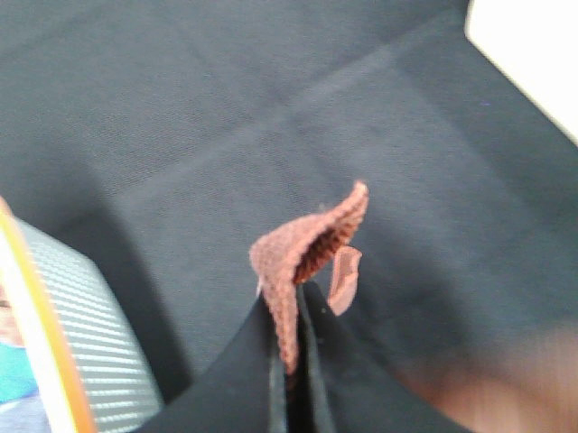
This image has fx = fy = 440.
The camera depth at the surface at (x=63, y=308) is fourteen inches.
The camera depth at the towel located at (x=307, y=244) is four inches.
The camera depth at the surface at (x=276, y=96) is twenty-three inches.
